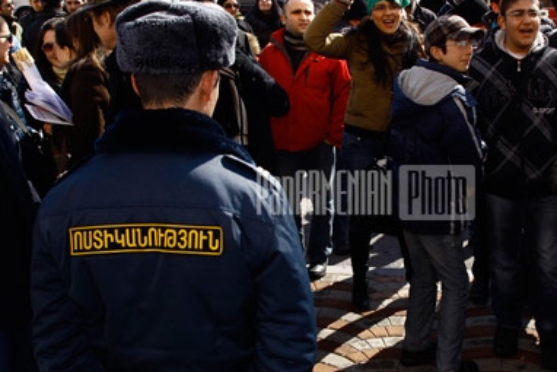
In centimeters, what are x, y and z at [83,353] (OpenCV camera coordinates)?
(-51, 44, 211)

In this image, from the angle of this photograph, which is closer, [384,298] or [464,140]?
[464,140]

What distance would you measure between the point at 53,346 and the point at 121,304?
252 millimetres

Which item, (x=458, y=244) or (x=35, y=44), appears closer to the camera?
(x=458, y=244)

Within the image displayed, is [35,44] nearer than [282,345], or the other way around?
[282,345]

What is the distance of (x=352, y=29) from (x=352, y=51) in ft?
0.55

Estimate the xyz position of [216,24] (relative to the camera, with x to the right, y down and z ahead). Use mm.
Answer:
(-155, -414, 2022)

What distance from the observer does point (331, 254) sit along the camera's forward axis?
6.04m

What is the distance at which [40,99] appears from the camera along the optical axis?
4.06 m

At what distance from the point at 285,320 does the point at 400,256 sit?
3.97 meters

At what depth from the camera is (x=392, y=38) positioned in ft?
16.8

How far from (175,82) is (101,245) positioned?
45 cm

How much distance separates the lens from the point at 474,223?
5.14 meters

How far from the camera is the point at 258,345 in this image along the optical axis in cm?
203

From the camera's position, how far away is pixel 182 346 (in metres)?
2.01

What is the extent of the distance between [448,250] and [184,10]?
2.26 metres

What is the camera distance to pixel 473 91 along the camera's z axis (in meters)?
4.01

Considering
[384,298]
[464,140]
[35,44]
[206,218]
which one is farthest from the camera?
[35,44]

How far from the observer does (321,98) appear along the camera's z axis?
17.1 ft

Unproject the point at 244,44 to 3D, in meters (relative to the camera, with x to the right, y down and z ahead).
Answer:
(-0.18, -0.78, 4.34)

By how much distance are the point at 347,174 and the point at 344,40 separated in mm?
894

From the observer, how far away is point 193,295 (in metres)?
1.96

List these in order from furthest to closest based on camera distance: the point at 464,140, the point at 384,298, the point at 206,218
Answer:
the point at 384,298
the point at 464,140
the point at 206,218
